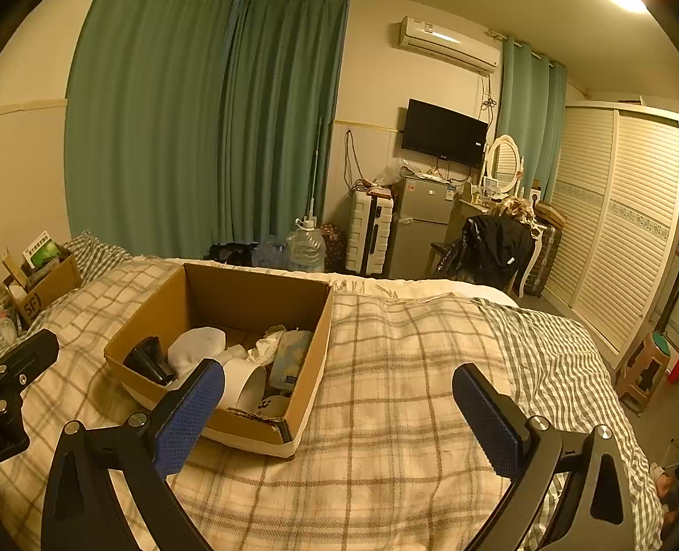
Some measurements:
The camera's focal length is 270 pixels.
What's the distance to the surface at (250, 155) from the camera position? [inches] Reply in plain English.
In this image, the depth of the surface at (250, 155) is roughly 81.2 inches.

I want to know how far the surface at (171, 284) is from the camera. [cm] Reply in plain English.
The surface at (171, 284) lies at roughly 32.1 centimeters from the camera.

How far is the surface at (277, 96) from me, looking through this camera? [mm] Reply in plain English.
In this image, the depth of the surface at (277, 96) is roughly 1874 millimeters.

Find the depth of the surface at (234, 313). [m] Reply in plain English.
The camera sees the surface at (234, 313) at a depth of 0.377 meters.

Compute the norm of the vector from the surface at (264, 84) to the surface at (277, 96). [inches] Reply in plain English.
distance from the surface at (264, 84) to the surface at (277, 96) is roughly 6.7 inches

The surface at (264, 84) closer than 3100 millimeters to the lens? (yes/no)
yes

